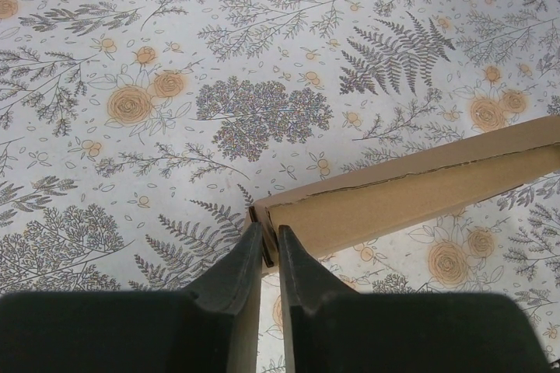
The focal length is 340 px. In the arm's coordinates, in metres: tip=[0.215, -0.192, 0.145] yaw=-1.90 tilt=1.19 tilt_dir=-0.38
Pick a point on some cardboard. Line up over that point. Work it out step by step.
Cardboard: at (340, 211)
Spot straight below the gripper: (270, 233)
Gap right in the image ≈ 0.034 m
Gap up in the image ≈ 0.013 m
Image right, in the arm's axes = (cos(yaw), sin(yaw)) = (cos(-1.90), sin(-1.90)) = (-0.323, -0.946)
Image up, in the arm's axes = (-sin(yaw), cos(yaw)) = (0.946, -0.323)
Move = gap right × image right + gap up × image up = 0.034 × (-0.323, -0.946) + 0.013 × (0.946, -0.323) = (0.001, -0.036) m
Goal = tip + move = (0.215, -0.192) + (0.001, -0.036) = (0.216, -0.228) m
Distance to move = √(0.001² + (-0.036)²) = 0.036 m
Lined up before the move (within 0.02 m)? 0.036 ≥ 0.02, so no
